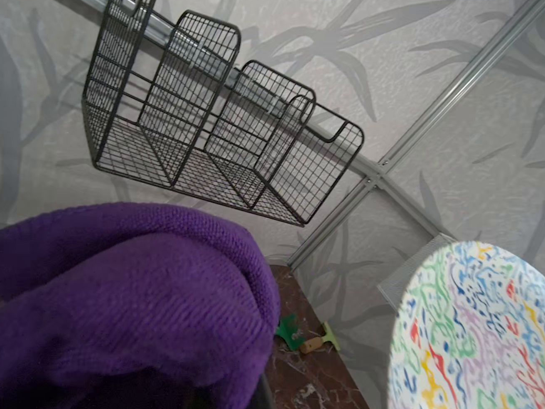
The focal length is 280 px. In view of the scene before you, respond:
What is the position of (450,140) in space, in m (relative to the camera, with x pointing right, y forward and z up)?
(0.437, 0.784, 0.149)

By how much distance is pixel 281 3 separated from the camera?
1.483ft

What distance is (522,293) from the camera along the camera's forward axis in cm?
26.4

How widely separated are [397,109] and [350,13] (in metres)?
0.298

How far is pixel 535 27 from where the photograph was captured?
0.722 metres

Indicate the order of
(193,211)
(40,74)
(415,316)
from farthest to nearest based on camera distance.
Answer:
(40,74)
(415,316)
(193,211)

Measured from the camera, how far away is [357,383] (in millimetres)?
808

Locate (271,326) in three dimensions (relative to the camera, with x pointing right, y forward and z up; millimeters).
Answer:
(-1, 78, -31)

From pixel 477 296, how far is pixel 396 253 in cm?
59.8

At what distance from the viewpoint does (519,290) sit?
264 mm

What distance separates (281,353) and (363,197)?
1.595 ft

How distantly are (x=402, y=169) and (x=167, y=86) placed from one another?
676 mm

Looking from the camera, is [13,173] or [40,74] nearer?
[40,74]

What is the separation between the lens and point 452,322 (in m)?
0.218

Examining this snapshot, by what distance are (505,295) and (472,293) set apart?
0.039m

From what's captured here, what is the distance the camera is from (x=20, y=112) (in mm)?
350

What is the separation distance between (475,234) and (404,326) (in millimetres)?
646

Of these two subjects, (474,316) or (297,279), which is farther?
(297,279)

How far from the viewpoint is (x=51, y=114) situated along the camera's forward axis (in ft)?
1.222

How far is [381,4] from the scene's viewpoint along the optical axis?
0.543 meters

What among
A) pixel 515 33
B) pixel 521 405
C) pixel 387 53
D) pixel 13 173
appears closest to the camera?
pixel 521 405

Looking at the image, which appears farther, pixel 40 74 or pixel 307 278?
pixel 307 278

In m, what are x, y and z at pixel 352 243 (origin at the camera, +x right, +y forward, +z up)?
(0.233, 0.895, -0.111)
